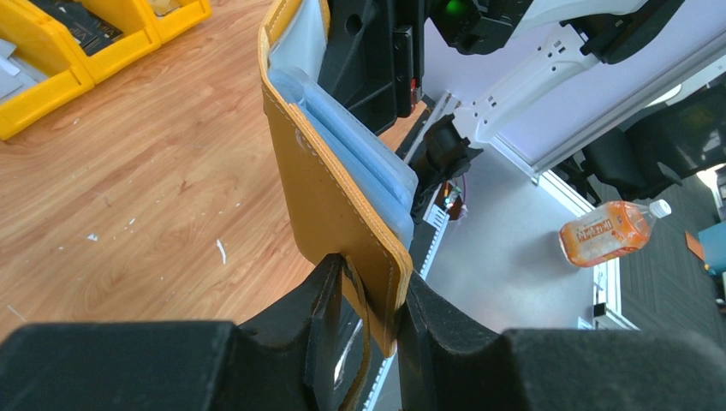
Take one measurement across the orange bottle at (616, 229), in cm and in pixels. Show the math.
Physical size ≈ 10.4 cm
Edges: (607, 203), (625, 254)
Size in the image = √((625 − 607)² + (254 − 203)²) = 54 px
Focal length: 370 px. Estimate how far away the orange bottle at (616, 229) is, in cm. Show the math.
Distance = focal length × physical size / size in the image = 370 × 10.4 / 54 = 71.3 cm
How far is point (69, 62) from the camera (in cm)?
43.0
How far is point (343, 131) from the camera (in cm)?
11.9
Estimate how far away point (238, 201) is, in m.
0.51
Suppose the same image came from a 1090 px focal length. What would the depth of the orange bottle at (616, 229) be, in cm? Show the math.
Distance = focal length × physical size / size in the image = 1090 × 10.4 / 54 = 209.9 cm
